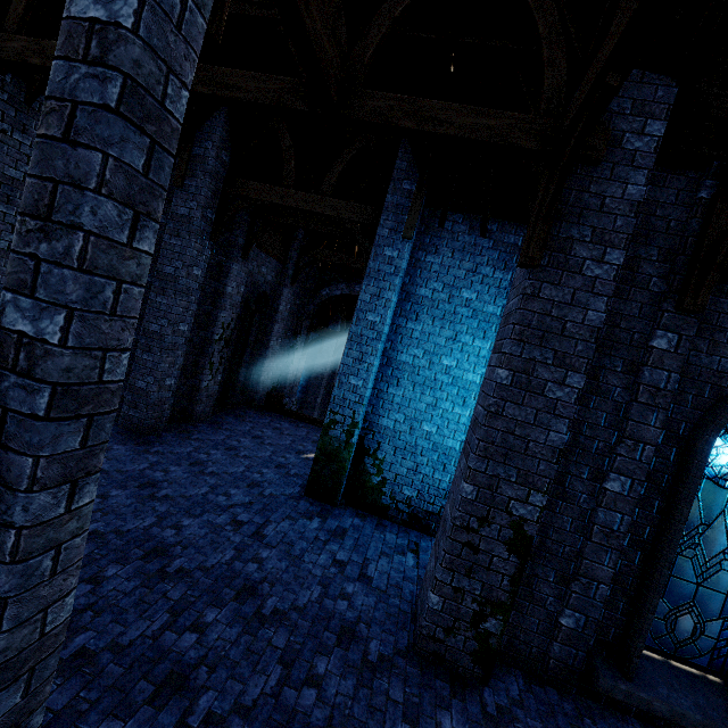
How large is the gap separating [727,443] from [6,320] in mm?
7579

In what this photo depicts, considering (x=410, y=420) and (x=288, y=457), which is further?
(x=288, y=457)

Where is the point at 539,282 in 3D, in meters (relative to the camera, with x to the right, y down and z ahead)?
(2.18, -1.01, 4.52)

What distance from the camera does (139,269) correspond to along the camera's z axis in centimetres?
221

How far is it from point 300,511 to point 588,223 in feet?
23.6

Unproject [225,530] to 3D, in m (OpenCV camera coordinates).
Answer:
(-2.42, 2.91, 6.37)

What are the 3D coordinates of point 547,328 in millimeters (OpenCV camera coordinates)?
(2277, -444, 4512)

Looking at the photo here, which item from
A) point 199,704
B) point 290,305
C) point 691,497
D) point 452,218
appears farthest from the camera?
point 290,305

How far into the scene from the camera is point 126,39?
5.98 feet

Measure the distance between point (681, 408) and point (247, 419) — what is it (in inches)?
471

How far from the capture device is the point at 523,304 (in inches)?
179

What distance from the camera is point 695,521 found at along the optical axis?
5016 mm

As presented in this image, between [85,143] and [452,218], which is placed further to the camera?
[452,218]

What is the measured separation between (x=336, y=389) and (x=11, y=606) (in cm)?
648

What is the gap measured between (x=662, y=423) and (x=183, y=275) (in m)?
9.83

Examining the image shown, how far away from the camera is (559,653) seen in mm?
4922

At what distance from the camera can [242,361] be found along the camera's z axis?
13984 mm

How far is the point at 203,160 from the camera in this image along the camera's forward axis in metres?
8.88

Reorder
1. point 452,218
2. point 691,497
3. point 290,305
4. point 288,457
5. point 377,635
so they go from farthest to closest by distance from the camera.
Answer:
1. point 290,305
2. point 288,457
3. point 452,218
4. point 377,635
5. point 691,497

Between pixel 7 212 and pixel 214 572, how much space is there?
8.91 meters

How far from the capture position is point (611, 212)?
172 inches

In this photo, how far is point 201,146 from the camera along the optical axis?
29.2 feet

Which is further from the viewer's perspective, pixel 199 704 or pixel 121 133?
pixel 199 704
